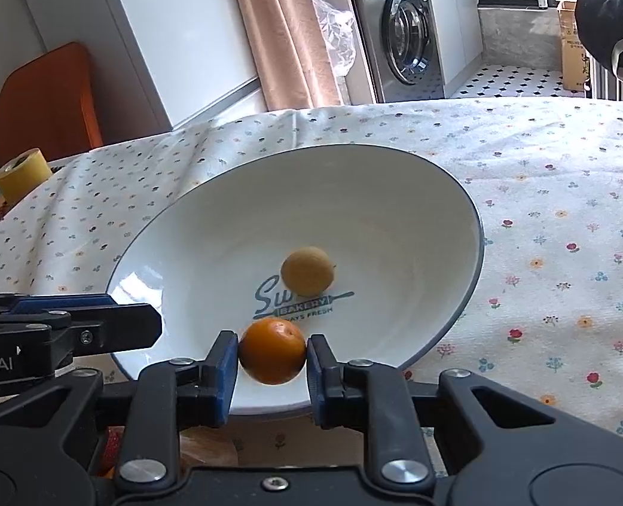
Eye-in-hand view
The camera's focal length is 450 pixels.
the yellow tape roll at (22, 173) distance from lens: 0.492m
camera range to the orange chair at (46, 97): 1.011m
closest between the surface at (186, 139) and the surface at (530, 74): the surface at (186, 139)
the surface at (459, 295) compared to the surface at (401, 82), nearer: the surface at (459, 295)
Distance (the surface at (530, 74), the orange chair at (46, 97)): 2.382m
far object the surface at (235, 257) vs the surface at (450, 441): the surface at (235, 257)
